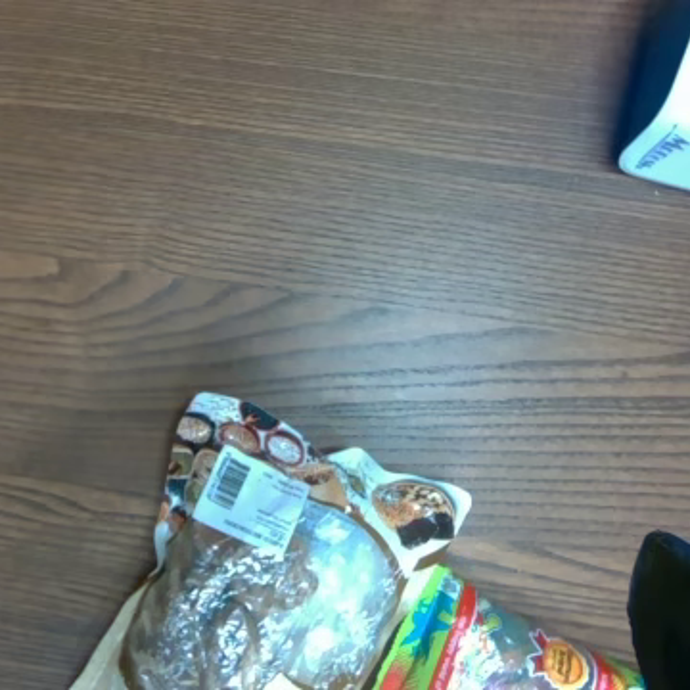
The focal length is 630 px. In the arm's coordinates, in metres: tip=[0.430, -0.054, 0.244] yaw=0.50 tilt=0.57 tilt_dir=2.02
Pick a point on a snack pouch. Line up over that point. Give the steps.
Snack pouch: at (305, 535)
Going straight down, the gripper lands at: (279, 462)
Offset right in the picture ≈ 0.013 m
Offset up in the picture ≈ -0.034 m
Picture right, in the arm's axes = (cos(yaw), sin(yaw)) = (cos(0.50), sin(0.50)) = (0.878, 0.479)
Picture up, in the arm's axes = (-sin(yaw), cos(yaw)) = (-0.479, 0.878)
Move = offset right × picture right + offset up × picture up = 0.013 × (0.878, 0.479) + (-0.034) × (-0.479, 0.878) = (0.028, -0.024) m
Target = tip + move = (0.430, -0.054) + (0.028, -0.024) = (0.458, -0.078) m
Distance to move = √(0.028² + (-0.024)²) = 0.037 m
Lined up already (within 0.02 m)? 0.037 ≥ 0.02, so no
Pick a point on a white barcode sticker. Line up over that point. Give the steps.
White barcode sticker: at (250, 505)
Going straight down, the gripper lands at: (279, 462)
Offset right in the picture ≈ -0.015 m
Offset up in the picture ≈ -0.021 m
Picture right, in the arm's axes = (cos(yaw), sin(yaw)) = (cos(0.50), sin(0.50)) = (0.878, 0.479)
Picture up, in the arm's axes = (-sin(yaw), cos(yaw)) = (-0.479, 0.878)
Move = offset right × picture right + offset up × picture up = -0.015 × (0.878, 0.479) + (-0.021) × (-0.479, 0.878) = (-0.003, -0.026) m
Target = tip + move = (0.430, -0.054) + (-0.003, -0.026) = (0.427, -0.080) m
Distance to move = √((-0.003)² + (-0.026)²) = 0.026 m
Lined up already (within 0.02 m)? 0.026 ≥ 0.02, so no
